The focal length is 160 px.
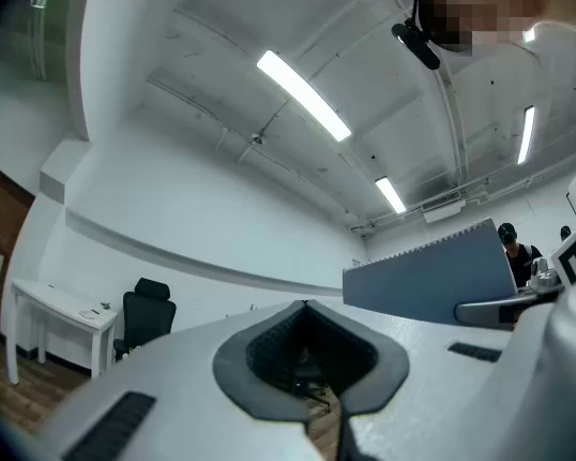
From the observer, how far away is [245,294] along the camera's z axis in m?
2.080

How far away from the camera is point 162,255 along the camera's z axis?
156.1 centimetres

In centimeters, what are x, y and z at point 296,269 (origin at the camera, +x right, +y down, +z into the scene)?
(12.6, 63.6, 258.9)

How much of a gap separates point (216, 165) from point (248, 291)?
5.975ft

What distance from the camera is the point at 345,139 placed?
2096 mm

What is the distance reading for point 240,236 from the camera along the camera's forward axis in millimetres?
2121

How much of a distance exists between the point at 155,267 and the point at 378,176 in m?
3.591

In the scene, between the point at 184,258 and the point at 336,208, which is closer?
the point at 184,258

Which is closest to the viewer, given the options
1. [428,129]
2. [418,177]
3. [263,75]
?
[263,75]

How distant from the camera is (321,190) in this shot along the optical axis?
2.904 meters

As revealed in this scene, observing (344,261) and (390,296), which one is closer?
(390,296)

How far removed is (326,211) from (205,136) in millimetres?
2810

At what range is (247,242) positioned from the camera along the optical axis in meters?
2.167

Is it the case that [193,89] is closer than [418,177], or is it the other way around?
[193,89]

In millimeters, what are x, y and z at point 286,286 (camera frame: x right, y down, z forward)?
(-32, 908, 2546)

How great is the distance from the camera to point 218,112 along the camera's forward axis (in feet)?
5.924

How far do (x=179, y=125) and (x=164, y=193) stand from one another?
1116mm

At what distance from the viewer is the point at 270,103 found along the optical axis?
1.790 m

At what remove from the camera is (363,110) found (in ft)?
6.058

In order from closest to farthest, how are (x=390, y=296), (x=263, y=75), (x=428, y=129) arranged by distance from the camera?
(x=390, y=296)
(x=263, y=75)
(x=428, y=129)

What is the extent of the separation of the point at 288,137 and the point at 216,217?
1.580 metres

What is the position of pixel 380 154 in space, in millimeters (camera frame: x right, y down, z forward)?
(1639, -1345, 2434)

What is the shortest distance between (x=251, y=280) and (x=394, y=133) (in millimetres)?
3168
